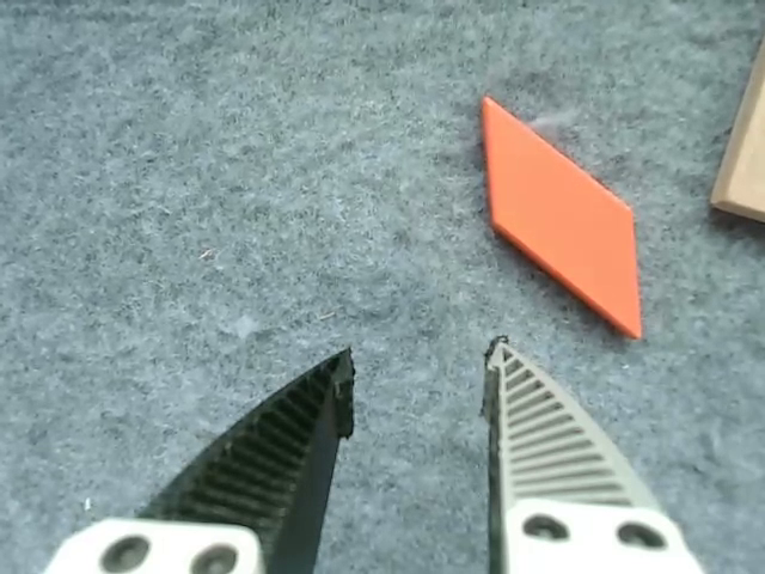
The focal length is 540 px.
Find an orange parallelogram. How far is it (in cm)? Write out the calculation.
Location: (551, 208)
Edges: (530, 257), (593, 178)
Size in pixels = √((593 - 530)² + (257 - 178)²) = 101 px
Physical size ≈ 2.5 cm
Depth = focal length × physical size / size in pixels = 540 × 2.5 / 101 = 13.4 cm
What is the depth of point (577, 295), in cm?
14.8
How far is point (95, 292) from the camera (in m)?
0.165
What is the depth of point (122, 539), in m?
0.071
